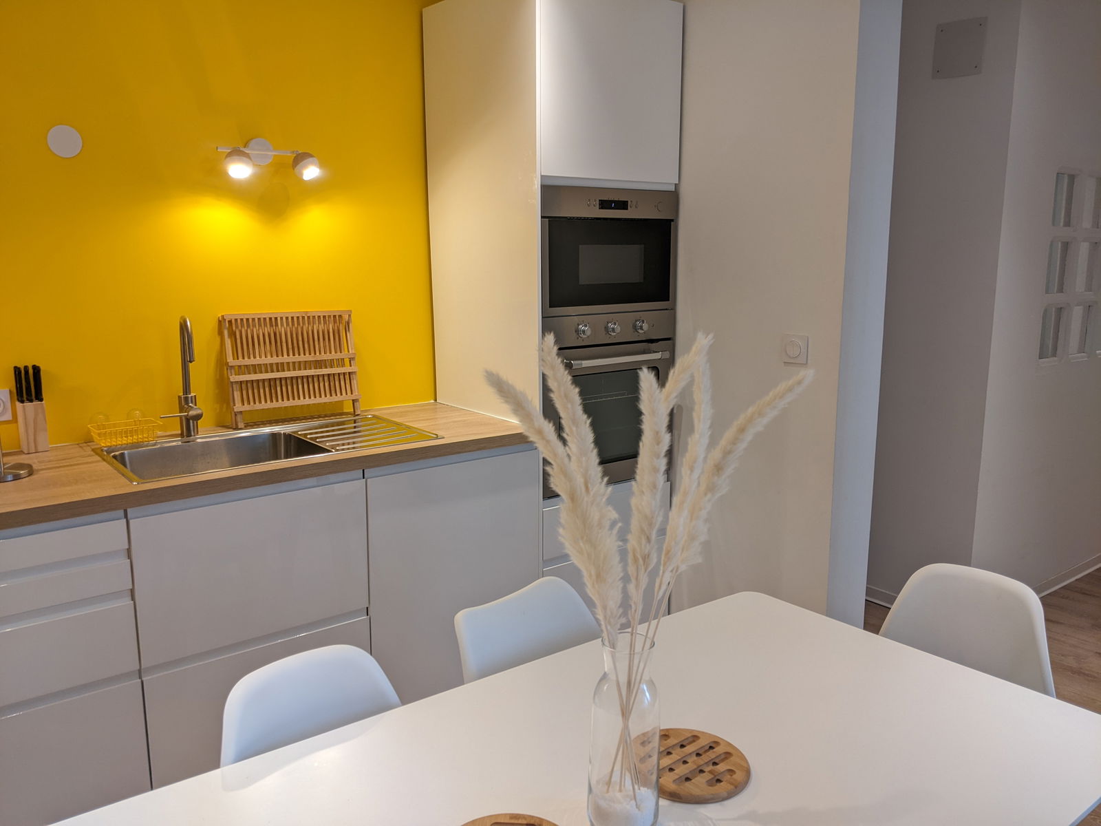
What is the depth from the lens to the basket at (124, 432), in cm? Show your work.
Opposite edges: (89, 432), (161, 424)
Real size across the line of sight ≈ 21.1 cm
Size in the image = √((161 − 89)² + (432 − 424)²) = 72 px
Focal length ≈ 860 px
Depth = focal length × real size ÷ size in the image = 860 × 21.1 ÷ 72 = 252.0 cm
